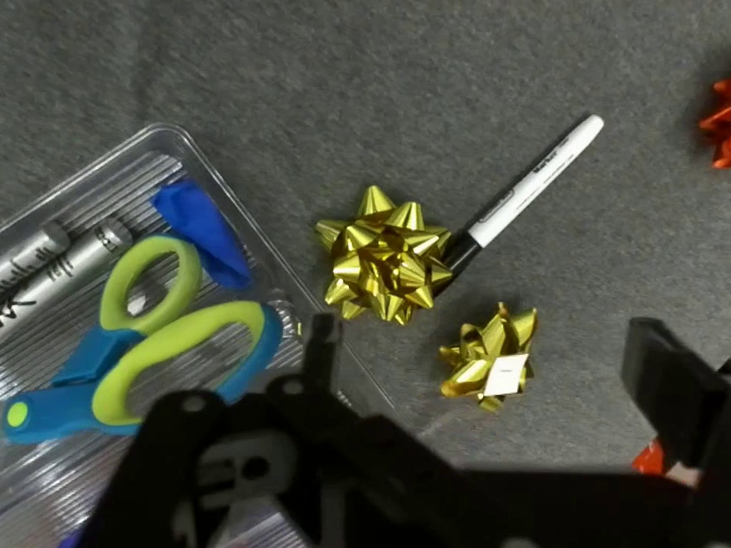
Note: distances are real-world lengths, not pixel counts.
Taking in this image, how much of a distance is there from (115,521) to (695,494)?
0.082m

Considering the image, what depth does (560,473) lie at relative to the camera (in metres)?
0.094

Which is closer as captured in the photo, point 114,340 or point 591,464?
point 114,340

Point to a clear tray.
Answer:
(146,170)

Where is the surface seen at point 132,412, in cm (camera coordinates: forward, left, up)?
(22.9, 9.2, -5.5)

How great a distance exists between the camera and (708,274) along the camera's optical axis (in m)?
0.358

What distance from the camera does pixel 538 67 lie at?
0.872ft

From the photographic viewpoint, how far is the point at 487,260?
12.21 inches

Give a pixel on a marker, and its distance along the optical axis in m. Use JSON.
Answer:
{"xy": [528, 191], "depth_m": 0.287}

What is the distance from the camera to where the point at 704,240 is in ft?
1.125

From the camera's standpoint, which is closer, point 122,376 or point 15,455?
point 122,376

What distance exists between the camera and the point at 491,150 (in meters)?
0.280

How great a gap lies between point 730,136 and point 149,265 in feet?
0.952

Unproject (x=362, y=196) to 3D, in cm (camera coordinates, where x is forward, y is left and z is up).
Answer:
(27.6, 0.1, 3.8)

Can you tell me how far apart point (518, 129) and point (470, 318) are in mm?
109

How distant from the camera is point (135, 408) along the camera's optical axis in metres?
0.233

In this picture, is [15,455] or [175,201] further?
[15,455]

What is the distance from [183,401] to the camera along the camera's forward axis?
0.109 m

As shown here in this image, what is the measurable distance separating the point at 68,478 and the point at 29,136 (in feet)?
0.566
